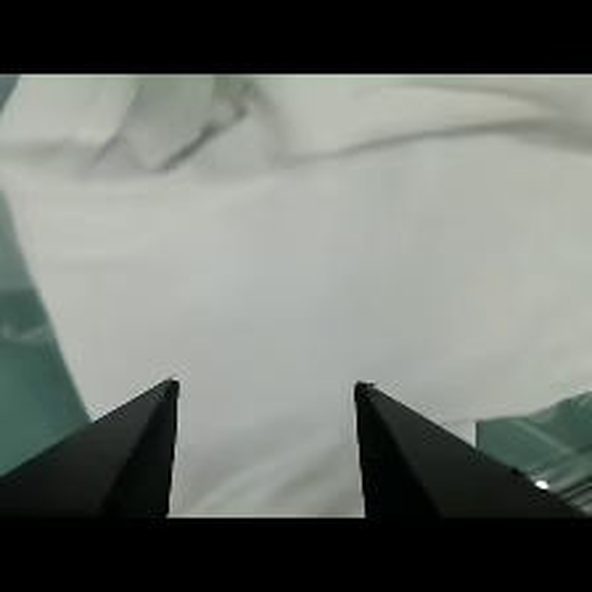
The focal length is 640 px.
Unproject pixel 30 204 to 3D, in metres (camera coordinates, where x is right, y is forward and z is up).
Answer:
(-0.077, 0.198, 0.032)

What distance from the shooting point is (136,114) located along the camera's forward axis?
200mm

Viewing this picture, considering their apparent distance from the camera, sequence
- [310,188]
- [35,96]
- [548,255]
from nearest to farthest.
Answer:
1. [35,96]
2. [310,188]
3. [548,255]

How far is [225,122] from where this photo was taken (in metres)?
0.22

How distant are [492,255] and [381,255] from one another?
0.08 meters

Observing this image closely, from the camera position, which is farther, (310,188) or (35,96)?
(310,188)

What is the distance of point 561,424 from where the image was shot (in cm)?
50.5

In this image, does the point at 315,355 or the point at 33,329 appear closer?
the point at 33,329

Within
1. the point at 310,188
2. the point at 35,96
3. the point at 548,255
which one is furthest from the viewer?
the point at 548,255

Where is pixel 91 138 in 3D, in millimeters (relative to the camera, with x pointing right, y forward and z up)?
(-57, 197, 52)

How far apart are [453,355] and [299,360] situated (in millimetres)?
113

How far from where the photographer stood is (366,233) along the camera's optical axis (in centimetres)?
27.9

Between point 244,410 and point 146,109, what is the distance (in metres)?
0.15

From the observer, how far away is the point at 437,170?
11.01 inches

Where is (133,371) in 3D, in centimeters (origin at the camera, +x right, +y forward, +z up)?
(-5.7, 25.4, -2.6)

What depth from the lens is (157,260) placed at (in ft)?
0.76

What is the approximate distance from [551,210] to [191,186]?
8.36 inches

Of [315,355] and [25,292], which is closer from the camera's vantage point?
[25,292]

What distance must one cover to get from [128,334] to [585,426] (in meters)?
0.44

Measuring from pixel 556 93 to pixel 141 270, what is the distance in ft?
0.68

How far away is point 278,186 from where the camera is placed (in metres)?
0.24

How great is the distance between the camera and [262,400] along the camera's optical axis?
30.4 cm

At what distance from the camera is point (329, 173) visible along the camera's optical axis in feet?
0.82
